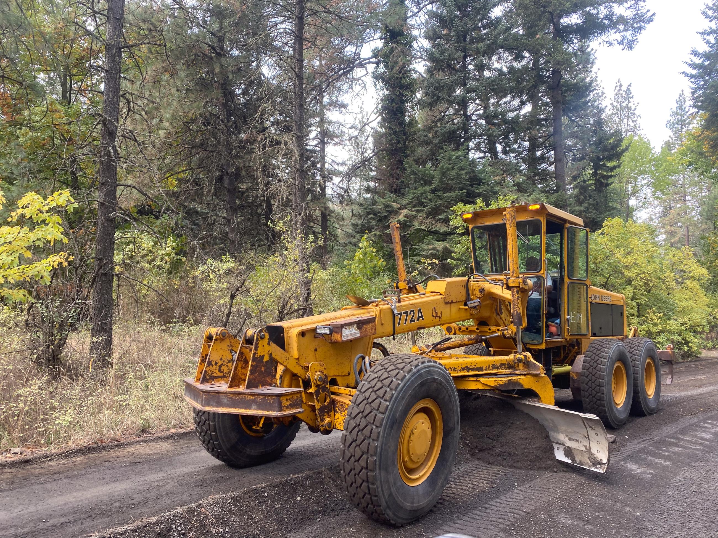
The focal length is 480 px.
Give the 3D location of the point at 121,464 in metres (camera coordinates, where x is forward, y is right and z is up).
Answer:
(4.84, -2.39, -1.96)

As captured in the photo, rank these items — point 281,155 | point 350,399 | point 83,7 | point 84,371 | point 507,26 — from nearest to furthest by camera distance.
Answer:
point 350,399 < point 84,371 < point 83,7 < point 281,155 < point 507,26

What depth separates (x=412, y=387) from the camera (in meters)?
3.56

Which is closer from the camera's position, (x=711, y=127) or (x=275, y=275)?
(x=275, y=275)

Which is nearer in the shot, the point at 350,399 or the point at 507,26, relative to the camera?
the point at 350,399

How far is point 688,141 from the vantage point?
2733 cm

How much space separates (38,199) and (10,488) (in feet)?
12.6

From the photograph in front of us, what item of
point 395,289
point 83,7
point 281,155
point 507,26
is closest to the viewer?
point 395,289

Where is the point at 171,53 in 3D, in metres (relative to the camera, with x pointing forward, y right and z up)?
(13.43, -5.21, 6.01)

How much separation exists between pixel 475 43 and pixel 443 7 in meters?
1.97

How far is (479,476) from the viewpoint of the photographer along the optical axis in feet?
14.9

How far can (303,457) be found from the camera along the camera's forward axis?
4996 millimetres

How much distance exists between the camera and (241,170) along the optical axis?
1781cm

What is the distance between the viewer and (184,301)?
13.7 metres

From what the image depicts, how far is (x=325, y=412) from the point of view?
12.6ft

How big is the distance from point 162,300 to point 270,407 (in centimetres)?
1115

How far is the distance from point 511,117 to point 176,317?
48.0 feet

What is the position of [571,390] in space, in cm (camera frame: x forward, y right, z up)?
(630, 278, -159)

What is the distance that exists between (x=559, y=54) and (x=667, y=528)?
19.1 m

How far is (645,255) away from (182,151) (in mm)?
15226

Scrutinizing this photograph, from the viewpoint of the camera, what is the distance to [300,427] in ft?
17.4

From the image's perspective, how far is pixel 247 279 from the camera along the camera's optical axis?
38.0 ft

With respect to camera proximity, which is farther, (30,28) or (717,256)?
(717,256)
